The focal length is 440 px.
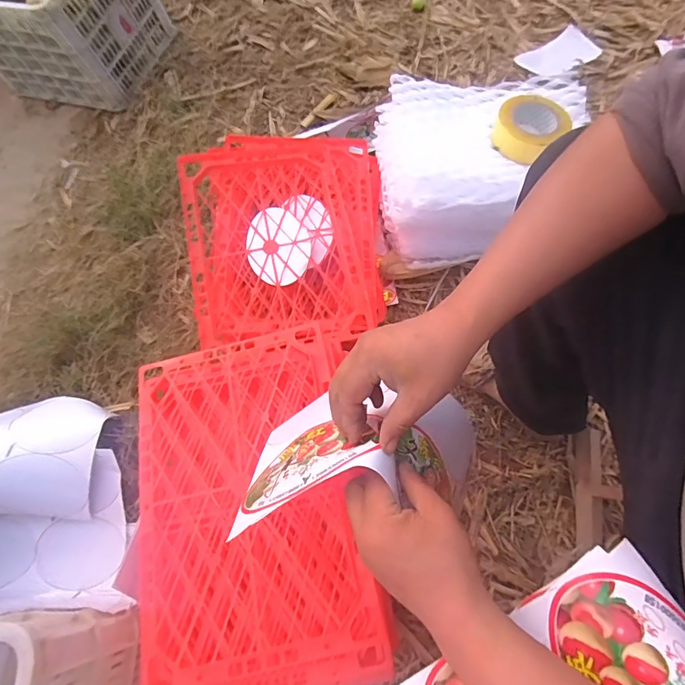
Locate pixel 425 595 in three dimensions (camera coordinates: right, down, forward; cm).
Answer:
(6.1, 18.4, 31.8)

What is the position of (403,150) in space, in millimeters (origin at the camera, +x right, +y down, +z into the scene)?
(103, -324, 737)

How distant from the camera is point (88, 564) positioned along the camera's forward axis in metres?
0.73

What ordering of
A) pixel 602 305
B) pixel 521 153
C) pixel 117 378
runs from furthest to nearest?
pixel 117 378 → pixel 521 153 → pixel 602 305

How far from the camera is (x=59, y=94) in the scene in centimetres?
113.5

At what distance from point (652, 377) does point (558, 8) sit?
47.22 inches

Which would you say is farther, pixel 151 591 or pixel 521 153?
pixel 521 153

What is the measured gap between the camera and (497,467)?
76.2 centimetres

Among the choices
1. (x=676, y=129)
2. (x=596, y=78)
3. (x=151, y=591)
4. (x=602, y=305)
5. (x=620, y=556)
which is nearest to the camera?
(x=676, y=129)

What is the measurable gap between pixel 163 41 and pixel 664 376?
133.3 cm

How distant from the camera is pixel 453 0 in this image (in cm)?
117.7

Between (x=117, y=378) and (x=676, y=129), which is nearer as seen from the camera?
(x=676, y=129)

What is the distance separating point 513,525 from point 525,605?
42.1 centimetres

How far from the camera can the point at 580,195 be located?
0.33 m

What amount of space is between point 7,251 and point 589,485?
1.34 meters

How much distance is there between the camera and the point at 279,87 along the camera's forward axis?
109.0 centimetres

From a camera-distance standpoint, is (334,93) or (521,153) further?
(334,93)

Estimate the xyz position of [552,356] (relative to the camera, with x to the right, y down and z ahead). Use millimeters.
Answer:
(267, 18, 555)

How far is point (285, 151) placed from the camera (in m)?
0.84

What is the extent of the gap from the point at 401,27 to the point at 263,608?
1333 millimetres

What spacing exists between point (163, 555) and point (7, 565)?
42.3 cm

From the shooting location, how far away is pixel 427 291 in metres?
0.88

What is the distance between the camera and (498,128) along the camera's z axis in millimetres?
739
